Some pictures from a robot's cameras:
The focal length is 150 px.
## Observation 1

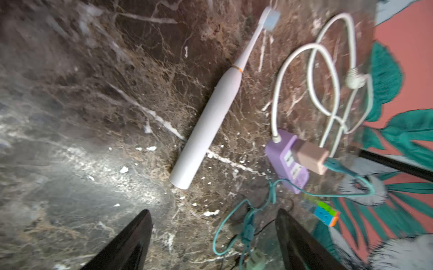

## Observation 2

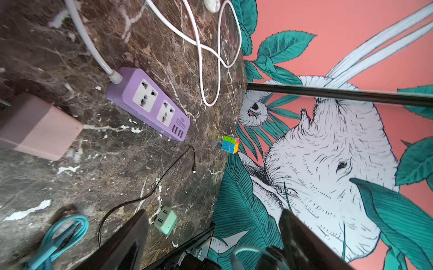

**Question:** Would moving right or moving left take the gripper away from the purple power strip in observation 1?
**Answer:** left

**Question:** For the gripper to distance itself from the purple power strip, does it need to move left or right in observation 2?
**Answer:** right

